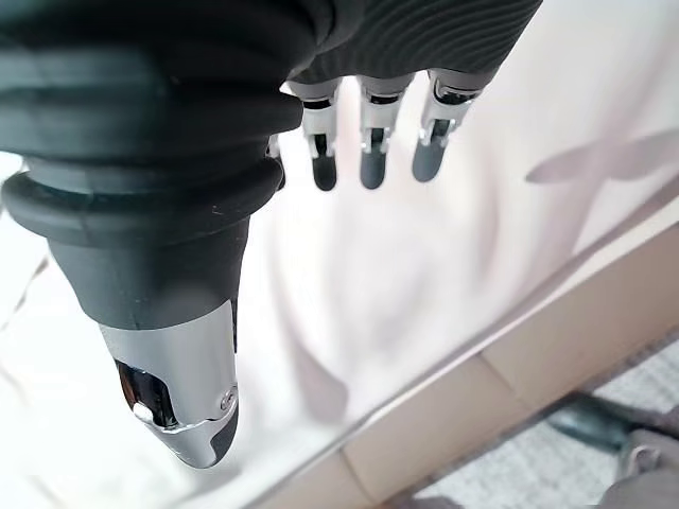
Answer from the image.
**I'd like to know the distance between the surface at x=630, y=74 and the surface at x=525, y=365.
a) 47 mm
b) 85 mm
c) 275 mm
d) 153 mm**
c)

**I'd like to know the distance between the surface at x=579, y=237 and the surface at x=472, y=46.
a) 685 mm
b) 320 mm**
b)

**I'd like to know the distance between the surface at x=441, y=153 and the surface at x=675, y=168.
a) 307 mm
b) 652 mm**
a)

